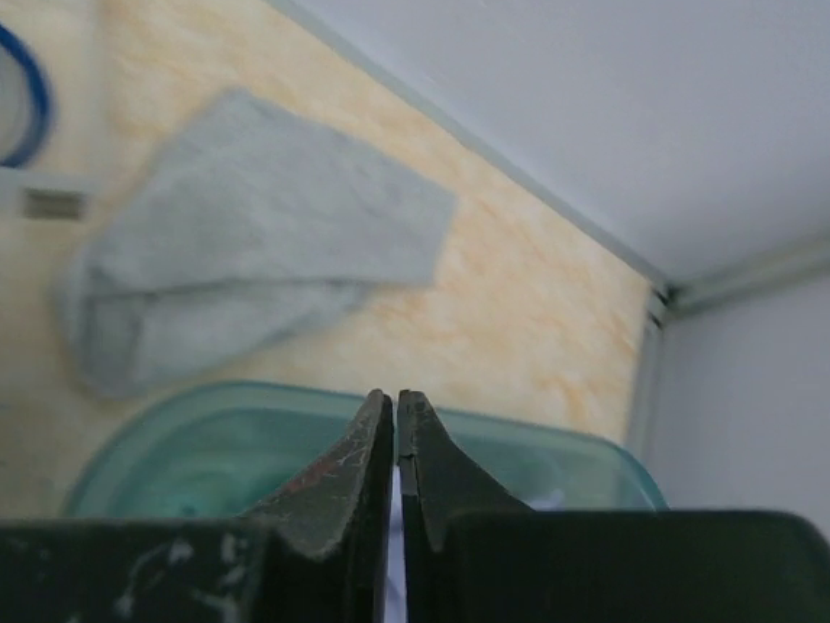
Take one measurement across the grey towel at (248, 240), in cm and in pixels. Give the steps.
Actual span ≈ 14.6 cm
Edges: (198, 117), (287, 335)
Span in pixels = √((287 - 198)² + (335 - 117)²) = 235 px
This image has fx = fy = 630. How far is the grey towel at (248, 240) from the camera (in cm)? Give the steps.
Depth = focal length × actual span / span in pixels = 630 × 14.6 / 235 = 39.1 cm
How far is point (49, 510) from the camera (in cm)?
31.7
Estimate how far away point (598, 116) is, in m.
0.509
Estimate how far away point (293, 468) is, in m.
0.383
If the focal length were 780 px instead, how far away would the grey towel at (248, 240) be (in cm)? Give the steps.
Depth = focal length × actual span / span in pixels = 780 × 14.6 / 235 = 48.5 cm
